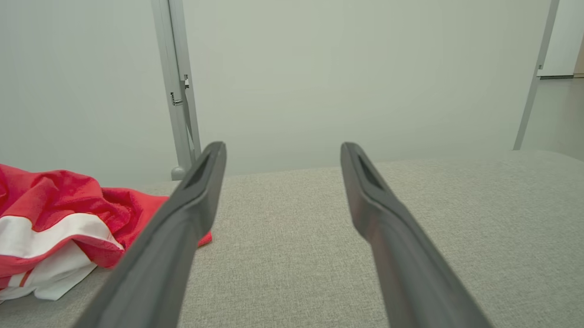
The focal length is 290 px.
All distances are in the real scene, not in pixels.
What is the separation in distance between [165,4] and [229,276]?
0.588 metres

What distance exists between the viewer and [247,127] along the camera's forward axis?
0.739 meters

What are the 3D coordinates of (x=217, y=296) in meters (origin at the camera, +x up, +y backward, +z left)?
(-0.120, -0.268, 0.067)

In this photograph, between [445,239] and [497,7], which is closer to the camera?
[445,239]

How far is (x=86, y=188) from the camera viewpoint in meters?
0.314

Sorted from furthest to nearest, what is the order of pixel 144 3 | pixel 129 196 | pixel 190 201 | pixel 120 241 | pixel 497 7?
1. pixel 497 7
2. pixel 144 3
3. pixel 129 196
4. pixel 120 241
5. pixel 190 201

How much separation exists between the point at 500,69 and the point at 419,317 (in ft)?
2.985

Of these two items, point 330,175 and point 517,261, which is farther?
point 330,175

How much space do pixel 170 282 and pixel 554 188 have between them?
0.564 m

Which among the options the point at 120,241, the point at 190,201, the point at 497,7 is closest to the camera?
the point at 190,201

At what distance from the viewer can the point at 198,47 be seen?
0.635 meters

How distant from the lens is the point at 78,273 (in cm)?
27.4

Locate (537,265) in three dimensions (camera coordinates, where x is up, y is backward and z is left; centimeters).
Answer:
(-10.1, -30.3, -24.5)

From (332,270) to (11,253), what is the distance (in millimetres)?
280

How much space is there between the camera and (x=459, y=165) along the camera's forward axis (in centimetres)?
52.0

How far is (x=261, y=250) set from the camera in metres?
0.318

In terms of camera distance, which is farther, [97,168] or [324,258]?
[97,168]

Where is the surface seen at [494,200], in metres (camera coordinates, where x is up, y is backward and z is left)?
(-0.049, -0.407, -0.275)

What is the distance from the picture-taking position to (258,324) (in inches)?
9.74

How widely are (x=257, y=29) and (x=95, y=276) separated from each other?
0.565m

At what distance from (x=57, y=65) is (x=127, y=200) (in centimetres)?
49.4

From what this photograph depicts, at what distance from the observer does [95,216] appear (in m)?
0.283

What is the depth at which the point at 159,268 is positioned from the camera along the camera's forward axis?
0.203 ft
